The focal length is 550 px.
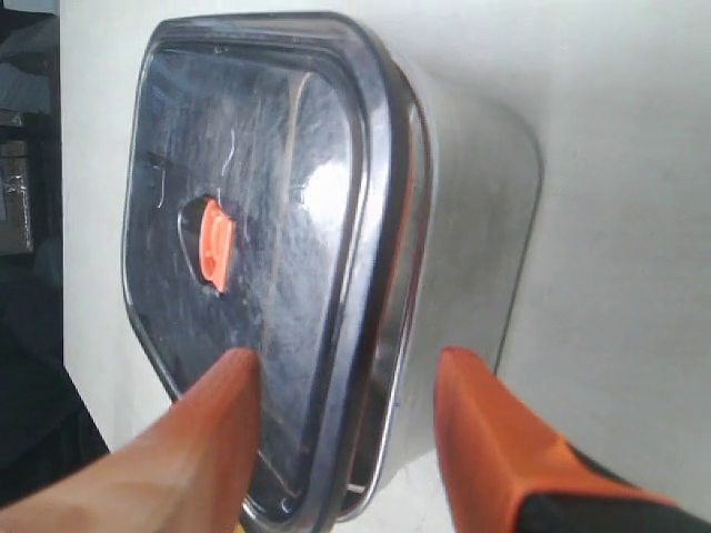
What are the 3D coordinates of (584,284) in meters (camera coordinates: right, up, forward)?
(0.071, -0.013, 0.168)

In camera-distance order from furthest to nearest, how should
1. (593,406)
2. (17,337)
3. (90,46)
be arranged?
(17,337)
(90,46)
(593,406)

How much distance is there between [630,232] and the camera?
0.514 ft

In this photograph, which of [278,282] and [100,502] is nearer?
[100,502]

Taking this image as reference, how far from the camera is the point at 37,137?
166.2 cm

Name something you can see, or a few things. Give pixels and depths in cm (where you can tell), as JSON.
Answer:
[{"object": "lid", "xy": [268, 222], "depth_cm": 15.4}, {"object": "steel wall", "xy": [467, 222]}]

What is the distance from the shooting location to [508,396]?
0.096 metres

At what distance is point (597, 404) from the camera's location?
167 mm

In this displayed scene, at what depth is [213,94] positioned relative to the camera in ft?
0.593

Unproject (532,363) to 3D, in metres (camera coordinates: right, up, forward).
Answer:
(0.060, -0.040, 0.184)

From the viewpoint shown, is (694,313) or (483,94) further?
(483,94)

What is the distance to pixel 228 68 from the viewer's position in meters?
0.173

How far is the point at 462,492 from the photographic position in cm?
9.8

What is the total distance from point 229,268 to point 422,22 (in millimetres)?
125

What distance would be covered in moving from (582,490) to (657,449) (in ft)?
0.341

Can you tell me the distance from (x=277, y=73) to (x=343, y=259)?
58 mm

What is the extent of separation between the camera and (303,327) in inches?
5.50

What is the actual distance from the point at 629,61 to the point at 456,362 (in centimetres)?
10.5
